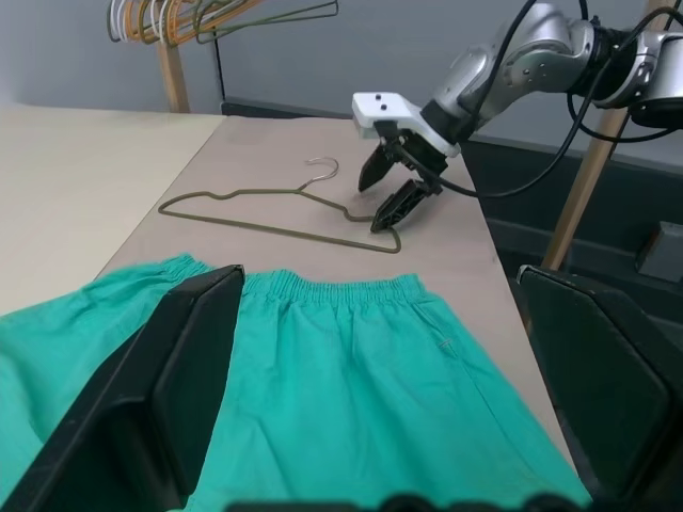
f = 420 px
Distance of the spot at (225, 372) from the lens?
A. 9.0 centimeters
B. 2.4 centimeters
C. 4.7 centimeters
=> A
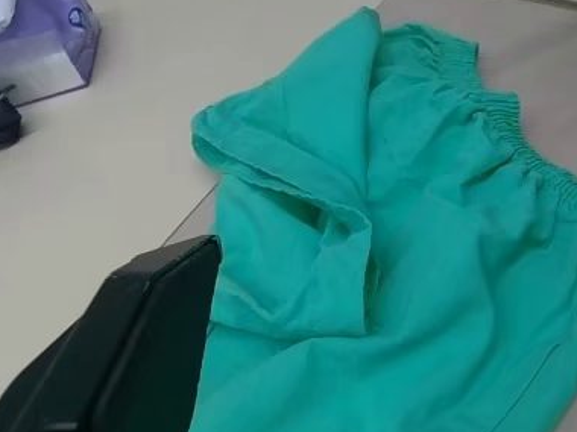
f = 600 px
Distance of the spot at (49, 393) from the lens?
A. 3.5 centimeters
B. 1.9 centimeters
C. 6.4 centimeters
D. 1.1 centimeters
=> C
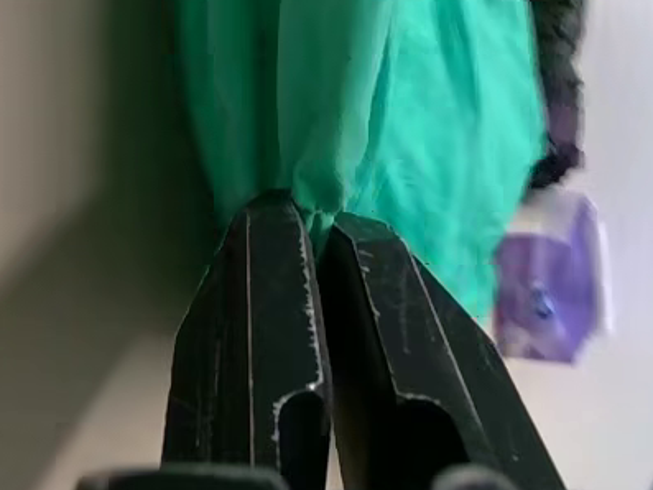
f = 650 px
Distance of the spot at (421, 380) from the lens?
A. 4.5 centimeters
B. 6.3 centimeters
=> B
